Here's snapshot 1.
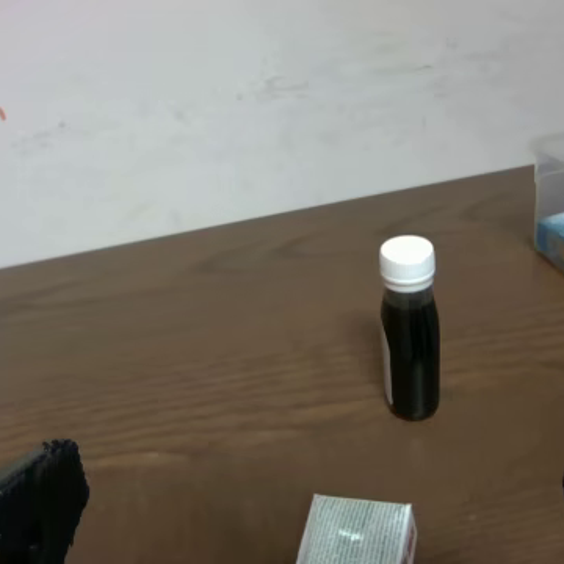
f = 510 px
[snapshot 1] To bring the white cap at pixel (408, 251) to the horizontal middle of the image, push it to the left.
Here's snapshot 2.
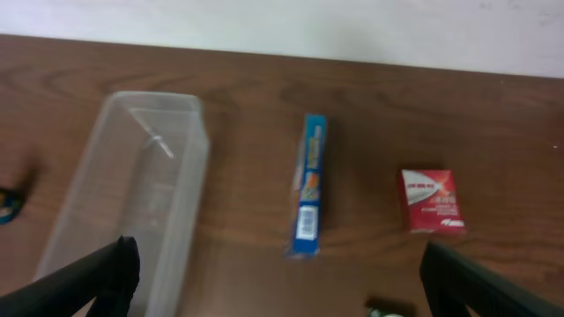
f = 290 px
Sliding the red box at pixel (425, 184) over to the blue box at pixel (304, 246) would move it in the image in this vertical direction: down.
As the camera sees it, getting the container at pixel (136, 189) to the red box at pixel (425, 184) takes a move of 17 inches right, 0 inches up and 2 inches back.
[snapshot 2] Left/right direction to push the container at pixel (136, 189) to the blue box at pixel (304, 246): right.
